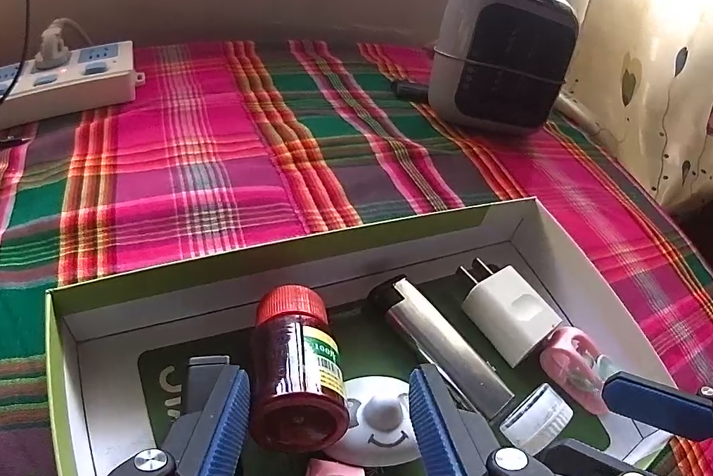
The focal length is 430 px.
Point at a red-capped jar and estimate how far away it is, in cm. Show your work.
Location: (301, 413)
Opposite edges: (254, 368), (339, 368)
Size in the image = 339 − 254 = 85 px
Physical size ≈ 2.8 cm
Distance = focal length × physical size / size in the image = 430 × 2.8 / 85 = 14.2 cm
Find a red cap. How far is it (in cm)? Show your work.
Location: (290, 298)
Opposite edges: (259, 304), (324, 305)
Size in the image = √((324 − 259)² + (305 − 304)²) = 65 px
Physical size ≈ 2.4 cm
Distance = focal length × physical size / size in the image = 430 × 2.4 / 65 = 15.9 cm
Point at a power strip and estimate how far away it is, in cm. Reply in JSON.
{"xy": [98, 77], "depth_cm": 26.3}
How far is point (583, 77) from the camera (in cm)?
49.7
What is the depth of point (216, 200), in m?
0.223
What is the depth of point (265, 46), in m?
0.390
